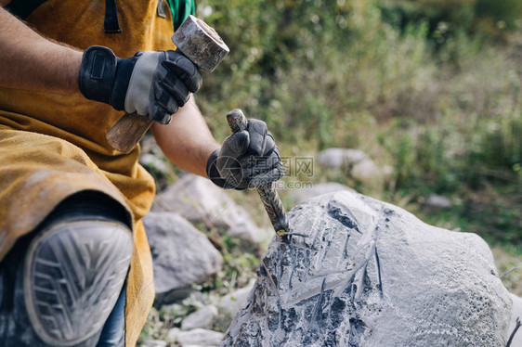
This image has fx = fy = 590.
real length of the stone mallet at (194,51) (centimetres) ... 24
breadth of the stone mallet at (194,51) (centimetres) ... 8
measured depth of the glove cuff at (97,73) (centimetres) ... 89
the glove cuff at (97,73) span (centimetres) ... 8
